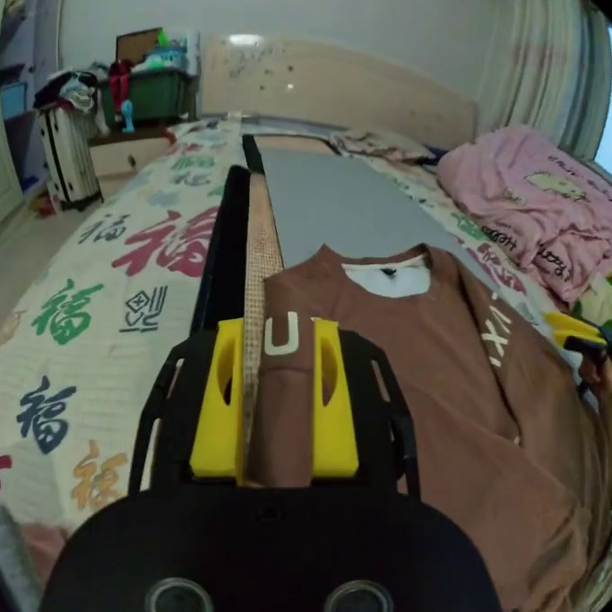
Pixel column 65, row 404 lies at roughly 222 mm from the camera.
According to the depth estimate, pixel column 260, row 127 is 1851 mm from the camera.
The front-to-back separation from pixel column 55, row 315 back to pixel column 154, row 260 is 144 mm.
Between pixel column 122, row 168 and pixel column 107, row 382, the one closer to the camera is pixel column 107, row 382.
